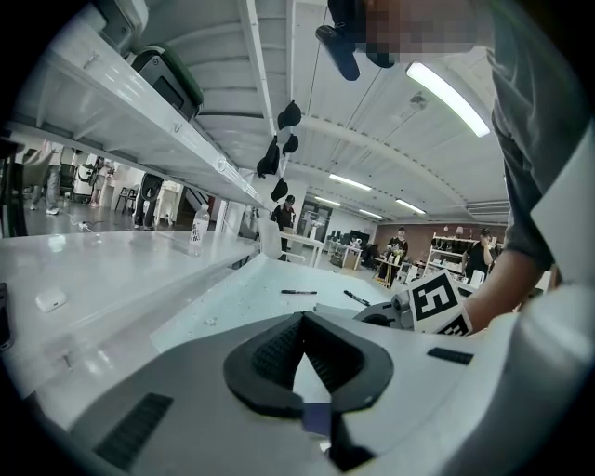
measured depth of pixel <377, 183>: 3.74 m.
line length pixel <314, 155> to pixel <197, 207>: 4.26 m.
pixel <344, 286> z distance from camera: 0.65 m.
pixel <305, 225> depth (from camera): 5.00 m.
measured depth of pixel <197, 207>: 4.28 m.
